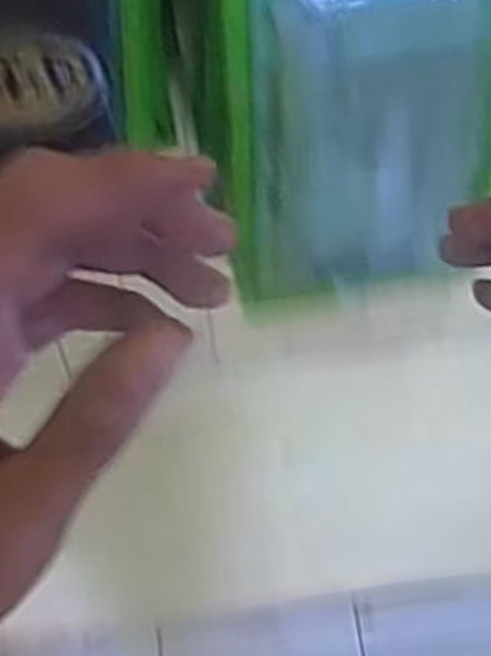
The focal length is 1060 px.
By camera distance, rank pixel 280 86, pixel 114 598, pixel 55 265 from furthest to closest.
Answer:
1. pixel 114 598
2. pixel 280 86
3. pixel 55 265

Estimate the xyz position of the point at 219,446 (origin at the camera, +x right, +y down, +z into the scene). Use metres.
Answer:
(-0.039, 0.177, 1.587)

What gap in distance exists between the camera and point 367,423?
159.4cm

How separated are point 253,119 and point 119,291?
0.129 m

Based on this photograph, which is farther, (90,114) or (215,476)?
(215,476)

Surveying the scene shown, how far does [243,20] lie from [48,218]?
0.150 metres

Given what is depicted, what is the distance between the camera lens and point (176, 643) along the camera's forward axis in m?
1.521

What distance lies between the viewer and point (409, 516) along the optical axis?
160.4 centimetres

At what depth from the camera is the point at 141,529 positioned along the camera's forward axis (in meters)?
1.542

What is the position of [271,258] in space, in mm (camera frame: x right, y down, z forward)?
(11, -30, 453)

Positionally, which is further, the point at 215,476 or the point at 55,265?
the point at 215,476

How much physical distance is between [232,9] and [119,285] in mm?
123

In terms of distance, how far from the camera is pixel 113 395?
239 mm

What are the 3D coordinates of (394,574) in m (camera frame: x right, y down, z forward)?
(0.225, 0.373, 1.606)

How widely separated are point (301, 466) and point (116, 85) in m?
1.226

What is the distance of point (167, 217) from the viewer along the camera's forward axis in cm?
26.2

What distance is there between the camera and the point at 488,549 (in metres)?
1.610

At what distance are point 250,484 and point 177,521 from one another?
0.120m

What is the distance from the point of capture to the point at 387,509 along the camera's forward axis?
5.242 feet

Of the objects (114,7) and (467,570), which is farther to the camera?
(467,570)

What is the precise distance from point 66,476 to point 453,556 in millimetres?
1434

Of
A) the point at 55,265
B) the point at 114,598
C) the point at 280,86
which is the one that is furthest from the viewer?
the point at 114,598

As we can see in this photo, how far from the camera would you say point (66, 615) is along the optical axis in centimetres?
150.0
